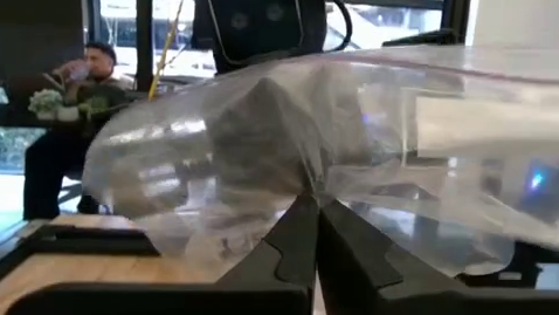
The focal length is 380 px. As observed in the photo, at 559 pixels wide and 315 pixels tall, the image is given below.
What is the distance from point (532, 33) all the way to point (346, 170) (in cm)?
330.7

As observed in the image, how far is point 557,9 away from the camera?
8.777 feet

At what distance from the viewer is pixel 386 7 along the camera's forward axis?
313.1 centimetres

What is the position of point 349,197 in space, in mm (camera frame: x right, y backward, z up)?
(23, -123, -13)

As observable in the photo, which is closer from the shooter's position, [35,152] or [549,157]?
[549,157]

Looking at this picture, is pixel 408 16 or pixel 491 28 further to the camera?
pixel 408 16

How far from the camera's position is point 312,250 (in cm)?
7.1

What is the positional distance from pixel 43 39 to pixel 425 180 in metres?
3.543

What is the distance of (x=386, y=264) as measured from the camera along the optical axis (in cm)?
6.5

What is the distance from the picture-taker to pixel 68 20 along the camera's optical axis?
9.735 ft

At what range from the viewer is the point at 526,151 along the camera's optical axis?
0.133 m

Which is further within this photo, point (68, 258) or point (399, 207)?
point (68, 258)

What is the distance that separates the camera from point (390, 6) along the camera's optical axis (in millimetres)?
3131

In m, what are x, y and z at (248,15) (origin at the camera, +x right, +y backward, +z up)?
(-0.016, -0.189, 0.071)

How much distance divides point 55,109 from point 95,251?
147.3 cm

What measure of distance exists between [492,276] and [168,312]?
850mm

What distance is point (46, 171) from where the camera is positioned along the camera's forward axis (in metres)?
1.851

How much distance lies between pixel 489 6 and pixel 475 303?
3.303 meters

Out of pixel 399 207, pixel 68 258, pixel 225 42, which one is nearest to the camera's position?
pixel 399 207

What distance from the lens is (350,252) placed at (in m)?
0.071

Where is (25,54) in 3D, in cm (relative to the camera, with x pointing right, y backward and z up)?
(-200.8, -295.3, 81.4)

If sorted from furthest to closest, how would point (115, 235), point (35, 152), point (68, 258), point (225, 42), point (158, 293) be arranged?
point (35, 152) > point (115, 235) > point (68, 258) > point (225, 42) > point (158, 293)
